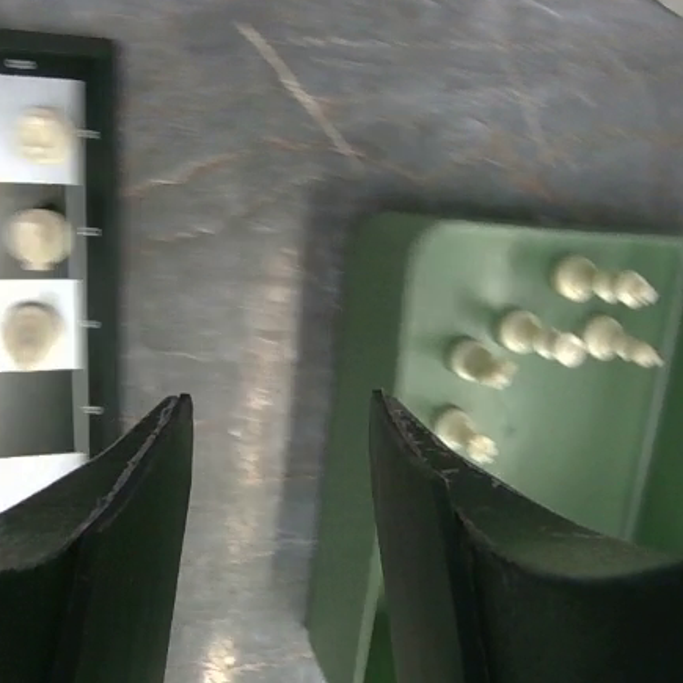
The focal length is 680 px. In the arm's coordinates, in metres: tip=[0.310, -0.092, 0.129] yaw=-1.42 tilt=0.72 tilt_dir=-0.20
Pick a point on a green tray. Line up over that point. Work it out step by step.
Green tray: pixel (631, 440)
Spot straight below the gripper: (192, 310)
Gap right in the image ≈ 0.223 m
Gap up in the image ≈ -0.080 m
Image right, in the arm's axes = (cos(yaw), sin(yaw)) = (cos(-1.42), sin(-1.42)) = (0.150, -0.989)
Image up, in the arm's axes = (-sin(yaw), cos(yaw)) = (0.989, 0.150)
Move = gap right × image right + gap up × image up = 0.223 × (0.150, -0.989) + (-0.080) × (0.989, 0.150) = (-0.046, -0.233) m
Goal = tip + move = (0.310, -0.092) + (-0.046, -0.233) = (0.264, -0.325) m
Distance to move = √((-0.046)² + (-0.233)²) = 0.237 m
Already lined up (within 0.02 m)? 0.237 ≥ 0.02, so no
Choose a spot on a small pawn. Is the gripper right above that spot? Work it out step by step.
Small pawn: pixel (474, 361)
Spot straight below the gripper: (192, 310)
Gap right in the image ≈ 0.117 m
Gap up in the image ≈ -0.026 m
Image right, in the arm's axes = (cos(yaw), sin(yaw)) = (cos(-1.42), sin(-1.42)) = (0.150, -0.989)
Image up, in the arm's axes = (-sin(yaw), cos(yaw)) = (0.989, 0.150)
Move = gap right × image right + gap up × image up = 0.117 × (0.150, -0.989) + (-0.026) × (0.989, 0.150) = (-0.008, -0.120) m
Goal = tip + move = (0.310, -0.092) + (-0.008, -0.120) = (0.302, -0.212) m
Distance to move = √((-0.008)² + (-0.120)²) = 0.120 m
Lined up (within 0.02 m)? 0.120 ≥ 0.02, so no
